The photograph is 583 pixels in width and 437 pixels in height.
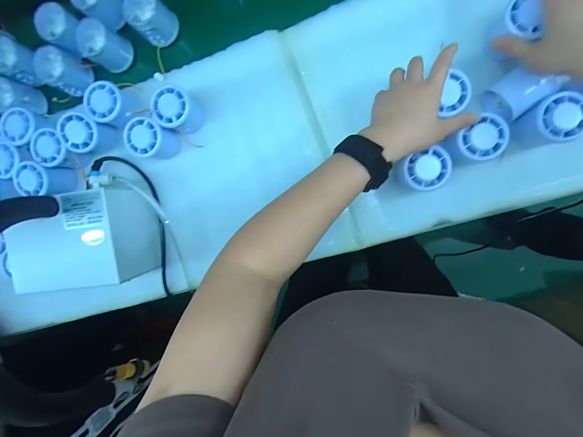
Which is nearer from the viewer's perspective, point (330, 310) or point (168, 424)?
point (168, 424)

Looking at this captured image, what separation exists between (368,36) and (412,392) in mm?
445

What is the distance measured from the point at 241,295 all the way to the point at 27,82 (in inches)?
22.11

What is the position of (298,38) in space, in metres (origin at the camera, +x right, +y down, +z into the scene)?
(0.011, -0.263, 0.427)

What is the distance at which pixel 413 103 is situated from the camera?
0.981 ft

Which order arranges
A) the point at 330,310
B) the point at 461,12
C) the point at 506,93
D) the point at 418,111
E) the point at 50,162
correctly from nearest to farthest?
1. the point at 330,310
2. the point at 418,111
3. the point at 506,93
4. the point at 461,12
5. the point at 50,162

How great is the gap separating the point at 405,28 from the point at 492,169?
228 mm

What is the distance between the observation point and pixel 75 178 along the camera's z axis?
19.43 inches

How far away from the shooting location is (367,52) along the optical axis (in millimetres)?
421

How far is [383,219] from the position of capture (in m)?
0.431

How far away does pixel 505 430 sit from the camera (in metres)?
0.122

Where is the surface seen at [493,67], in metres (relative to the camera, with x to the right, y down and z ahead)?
(0.264, -0.198, 0.383)

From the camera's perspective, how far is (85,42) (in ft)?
1.459

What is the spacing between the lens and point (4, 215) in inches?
12.12

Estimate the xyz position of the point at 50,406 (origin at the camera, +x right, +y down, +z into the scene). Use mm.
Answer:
(-264, 206, 320)

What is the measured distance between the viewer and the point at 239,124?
43.5cm

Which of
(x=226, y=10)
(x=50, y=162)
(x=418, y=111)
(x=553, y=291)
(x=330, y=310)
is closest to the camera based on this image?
(x=330, y=310)

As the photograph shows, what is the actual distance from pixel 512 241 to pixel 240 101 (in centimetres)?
117.4

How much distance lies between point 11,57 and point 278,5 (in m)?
0.440

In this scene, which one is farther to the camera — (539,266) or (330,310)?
(539,266)

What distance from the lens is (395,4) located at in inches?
15.92

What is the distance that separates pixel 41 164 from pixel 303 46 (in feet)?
1.402

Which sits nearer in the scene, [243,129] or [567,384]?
[567,384]
